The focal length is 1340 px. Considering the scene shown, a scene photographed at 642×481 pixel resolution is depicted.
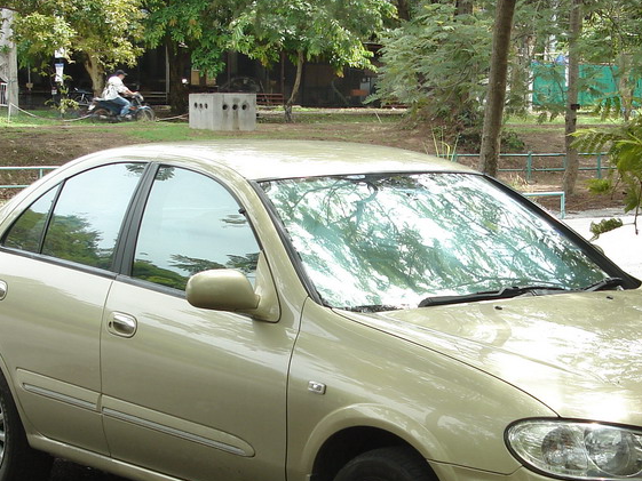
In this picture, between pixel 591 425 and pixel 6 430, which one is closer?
pixel 591 425

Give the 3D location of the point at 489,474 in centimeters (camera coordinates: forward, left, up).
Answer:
(390, -49, -69)

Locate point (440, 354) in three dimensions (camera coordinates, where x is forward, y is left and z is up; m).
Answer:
(4.21, -0.38, -0.36)

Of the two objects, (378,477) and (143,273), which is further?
(143,273)

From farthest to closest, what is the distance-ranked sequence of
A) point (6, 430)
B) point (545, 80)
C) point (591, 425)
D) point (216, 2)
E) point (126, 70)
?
point (126, 70), point (216, 2), point (545, 80), point (6, 430), point (591, 425)

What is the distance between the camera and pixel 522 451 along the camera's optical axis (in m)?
3.88

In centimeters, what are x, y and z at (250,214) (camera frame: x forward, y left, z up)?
(506, 27, 10)

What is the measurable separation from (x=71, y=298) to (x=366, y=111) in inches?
1681

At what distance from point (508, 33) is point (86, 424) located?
16.7 feet

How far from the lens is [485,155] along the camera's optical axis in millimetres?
9706

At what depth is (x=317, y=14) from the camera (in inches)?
1415

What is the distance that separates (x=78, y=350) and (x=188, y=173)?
843mm

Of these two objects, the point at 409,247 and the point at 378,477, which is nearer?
the point at 378,477

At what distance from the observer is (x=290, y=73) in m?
50.4

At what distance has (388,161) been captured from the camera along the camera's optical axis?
562cm

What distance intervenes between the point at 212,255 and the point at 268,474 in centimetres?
93

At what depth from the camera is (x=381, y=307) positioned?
469cm

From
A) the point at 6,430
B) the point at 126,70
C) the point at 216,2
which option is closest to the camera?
the point at 6,430

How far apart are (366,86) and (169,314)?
4727cm

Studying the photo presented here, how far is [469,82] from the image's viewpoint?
79.8 feet

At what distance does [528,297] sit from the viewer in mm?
4904

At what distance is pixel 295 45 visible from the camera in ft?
138

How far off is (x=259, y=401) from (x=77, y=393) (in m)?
1.15
